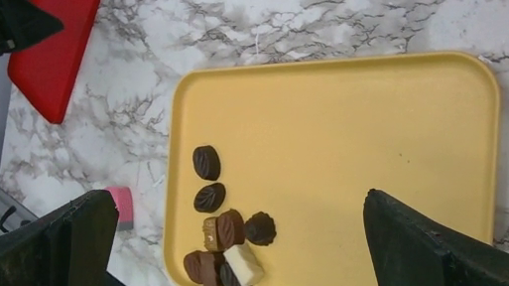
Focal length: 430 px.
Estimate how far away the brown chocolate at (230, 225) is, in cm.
39.2
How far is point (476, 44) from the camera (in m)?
0.287
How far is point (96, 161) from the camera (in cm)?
56.7
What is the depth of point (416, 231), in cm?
10.0
